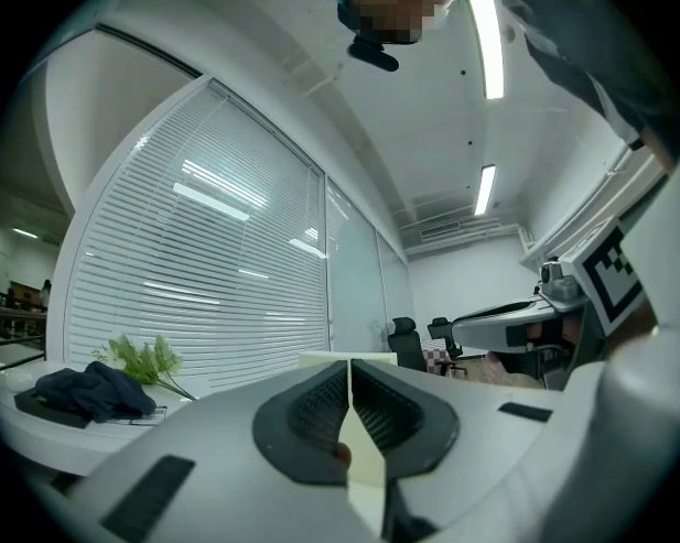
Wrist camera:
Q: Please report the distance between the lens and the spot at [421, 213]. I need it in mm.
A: 3017 millimeters
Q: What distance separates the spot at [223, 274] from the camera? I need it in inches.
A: 20.9 inches
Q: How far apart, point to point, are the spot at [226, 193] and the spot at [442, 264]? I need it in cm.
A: 383.0 centimeters
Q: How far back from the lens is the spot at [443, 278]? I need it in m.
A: 3.204 meters
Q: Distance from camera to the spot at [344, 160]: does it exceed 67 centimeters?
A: yep
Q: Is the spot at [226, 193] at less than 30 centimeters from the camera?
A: nope
